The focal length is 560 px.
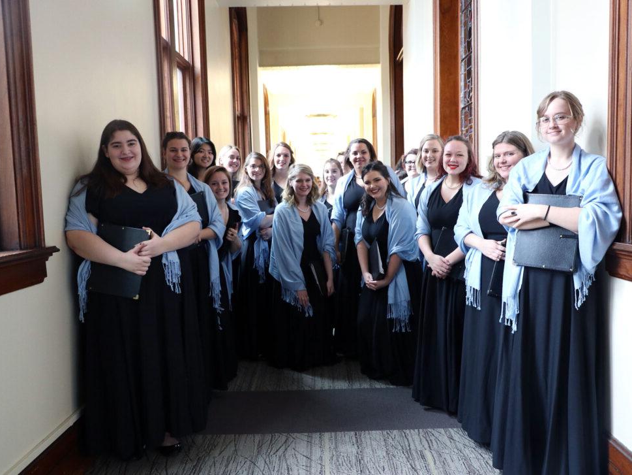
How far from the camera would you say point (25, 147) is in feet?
6.61

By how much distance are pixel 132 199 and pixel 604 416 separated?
2.12m

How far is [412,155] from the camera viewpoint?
452 cm

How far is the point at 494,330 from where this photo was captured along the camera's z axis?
98.0 inches

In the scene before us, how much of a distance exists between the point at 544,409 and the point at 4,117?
2.25 metres

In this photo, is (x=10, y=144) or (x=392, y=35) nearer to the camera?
(x=10, y=144)

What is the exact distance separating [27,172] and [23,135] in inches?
5.2

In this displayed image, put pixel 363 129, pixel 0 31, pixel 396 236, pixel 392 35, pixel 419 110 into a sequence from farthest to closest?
pixel 363 129 → pixel 392 35 → pixel 419 110 → pixel 396 236 → pixel 0 31

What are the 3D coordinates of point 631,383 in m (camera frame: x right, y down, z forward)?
(1.10, 0.51, 1.96)

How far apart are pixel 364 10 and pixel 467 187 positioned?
7949 millimetres

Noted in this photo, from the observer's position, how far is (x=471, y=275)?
2.56 m

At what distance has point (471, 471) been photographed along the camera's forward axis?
2355 millimetres

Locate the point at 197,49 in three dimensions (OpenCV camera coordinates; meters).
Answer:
(-1.13, -1.80, 5.30)

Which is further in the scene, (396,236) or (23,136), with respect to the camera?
(396,236)

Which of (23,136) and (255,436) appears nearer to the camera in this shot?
(23,136)

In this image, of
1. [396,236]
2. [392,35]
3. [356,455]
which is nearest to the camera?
[356,455]

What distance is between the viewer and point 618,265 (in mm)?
1985

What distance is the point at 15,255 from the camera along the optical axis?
1.92m

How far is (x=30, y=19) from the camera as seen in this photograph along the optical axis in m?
2.09

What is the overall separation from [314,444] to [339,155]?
10.2ft

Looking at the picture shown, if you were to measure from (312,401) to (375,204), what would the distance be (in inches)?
50.8

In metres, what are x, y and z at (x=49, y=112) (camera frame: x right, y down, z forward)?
(-1.07, -0.50, 2.23)

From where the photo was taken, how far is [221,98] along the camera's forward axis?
256 inches
